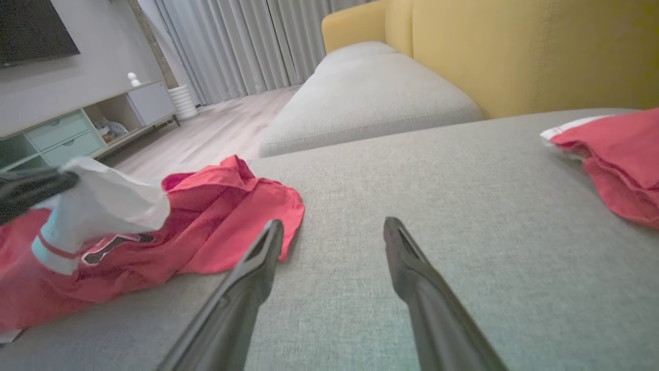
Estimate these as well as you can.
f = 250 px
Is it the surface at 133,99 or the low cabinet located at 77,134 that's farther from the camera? the surface at 133,99
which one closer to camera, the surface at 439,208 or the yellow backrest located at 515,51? the surface at 439,208
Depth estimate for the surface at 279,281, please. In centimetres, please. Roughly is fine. 19 cm
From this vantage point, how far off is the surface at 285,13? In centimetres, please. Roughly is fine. 302 cm
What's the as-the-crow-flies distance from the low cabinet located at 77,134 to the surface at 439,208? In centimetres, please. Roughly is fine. 252 cm
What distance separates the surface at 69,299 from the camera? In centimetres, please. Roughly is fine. 20 cm
